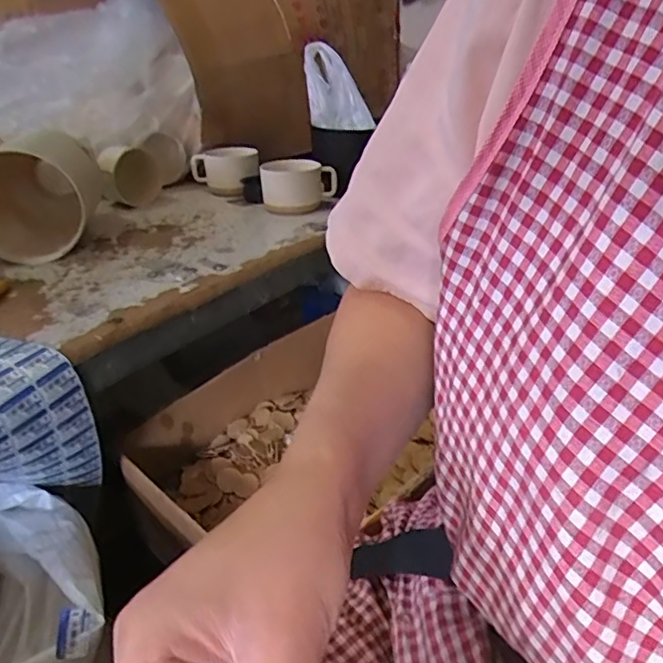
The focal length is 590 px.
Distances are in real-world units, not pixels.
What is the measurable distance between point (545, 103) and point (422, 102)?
94 millimetres

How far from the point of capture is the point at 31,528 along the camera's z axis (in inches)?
21.22

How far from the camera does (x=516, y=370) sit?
223 mm

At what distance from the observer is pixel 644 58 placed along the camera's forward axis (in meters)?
0.196

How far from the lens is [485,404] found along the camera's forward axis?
9.60 inches

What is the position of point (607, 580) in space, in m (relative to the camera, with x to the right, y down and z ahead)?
(0.094, 0.085, 0.200)

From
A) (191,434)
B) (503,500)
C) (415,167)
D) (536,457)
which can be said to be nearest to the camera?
(536,457)

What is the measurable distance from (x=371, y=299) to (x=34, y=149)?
55.0 centimetres

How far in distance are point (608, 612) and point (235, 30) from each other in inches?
41.16

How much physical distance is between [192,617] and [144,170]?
0.881m

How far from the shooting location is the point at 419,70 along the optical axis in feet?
1.001

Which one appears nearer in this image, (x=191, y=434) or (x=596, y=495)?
(x=596, y=495)

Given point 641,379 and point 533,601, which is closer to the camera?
point 641,379

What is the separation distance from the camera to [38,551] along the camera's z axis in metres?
0.521

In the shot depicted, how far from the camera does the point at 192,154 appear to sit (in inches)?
39.90

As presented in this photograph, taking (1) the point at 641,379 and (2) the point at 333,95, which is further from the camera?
(2) the point at 333,95

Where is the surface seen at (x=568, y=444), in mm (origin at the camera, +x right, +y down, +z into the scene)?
(80, 38, 198)

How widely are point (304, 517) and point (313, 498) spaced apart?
0.011 meters

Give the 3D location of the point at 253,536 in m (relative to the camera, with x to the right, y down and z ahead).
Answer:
(-0.029, 0.076, 0.218)

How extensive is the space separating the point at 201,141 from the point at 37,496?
25.70 inches

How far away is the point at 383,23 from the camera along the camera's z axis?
1.217 m

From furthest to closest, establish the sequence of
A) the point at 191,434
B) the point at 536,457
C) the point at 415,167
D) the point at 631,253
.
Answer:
the point at 191,434
the point at 415,167
the point at 536,457
the point at 631,253

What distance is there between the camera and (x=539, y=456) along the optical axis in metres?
0.209
